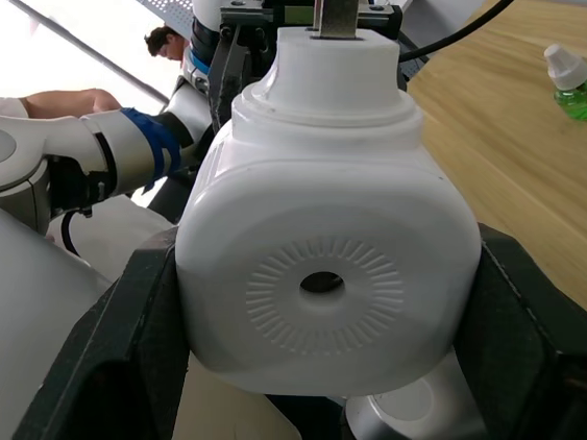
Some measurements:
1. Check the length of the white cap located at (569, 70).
4.5 centimetres
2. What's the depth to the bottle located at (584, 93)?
37.4 centimetres
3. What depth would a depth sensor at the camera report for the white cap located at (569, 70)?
36.4 centimetres
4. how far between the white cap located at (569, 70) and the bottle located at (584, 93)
3.0 centimetres
